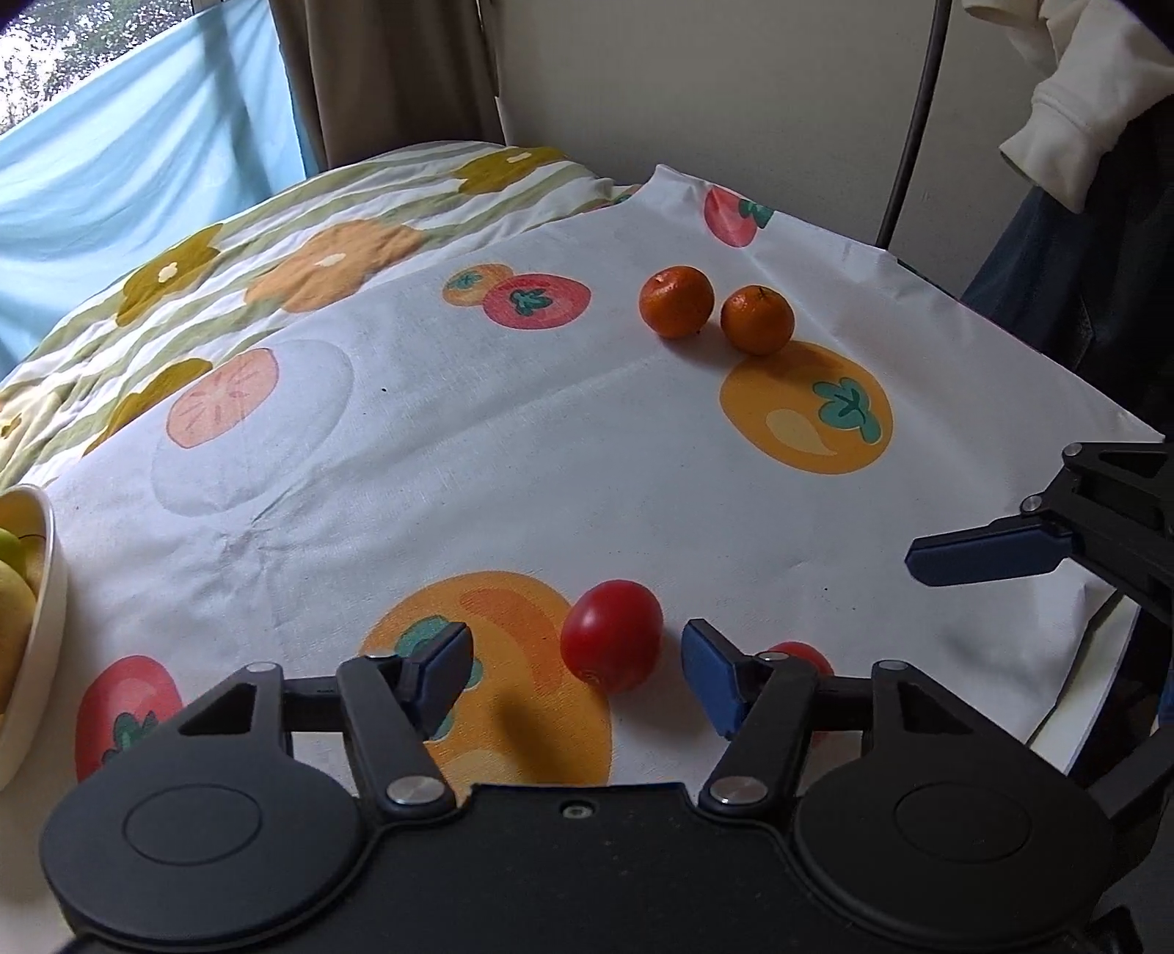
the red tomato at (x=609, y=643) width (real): 29 mm
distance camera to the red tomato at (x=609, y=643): 149 mm
